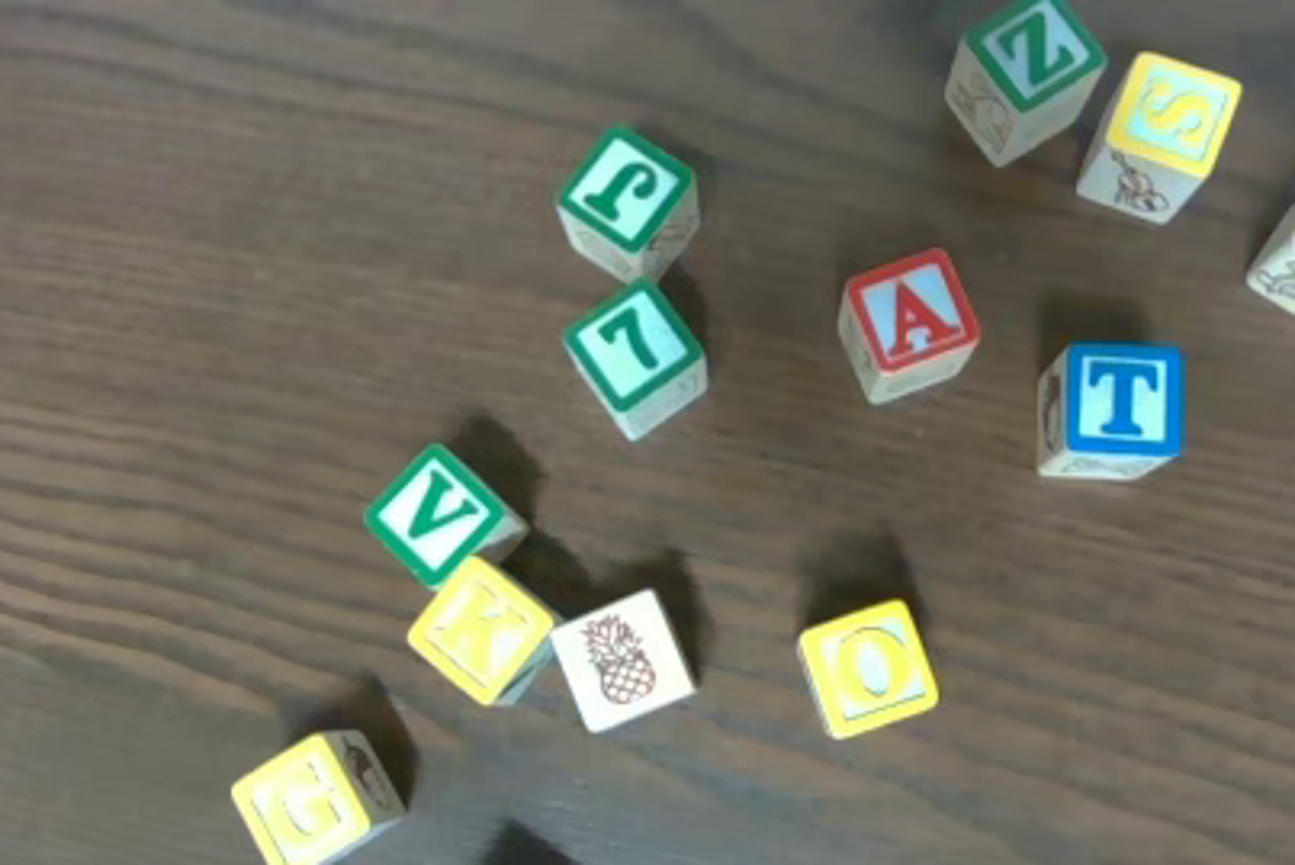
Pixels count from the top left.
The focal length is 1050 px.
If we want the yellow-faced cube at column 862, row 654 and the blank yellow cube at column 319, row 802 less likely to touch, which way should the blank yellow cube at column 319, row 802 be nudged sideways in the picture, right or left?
left
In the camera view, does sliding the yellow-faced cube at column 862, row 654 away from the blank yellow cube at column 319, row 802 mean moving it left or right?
right
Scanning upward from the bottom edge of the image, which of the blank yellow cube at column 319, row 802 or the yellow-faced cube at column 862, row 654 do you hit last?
the yellow-faced cube
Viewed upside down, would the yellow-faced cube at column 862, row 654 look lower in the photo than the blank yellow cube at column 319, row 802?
yes
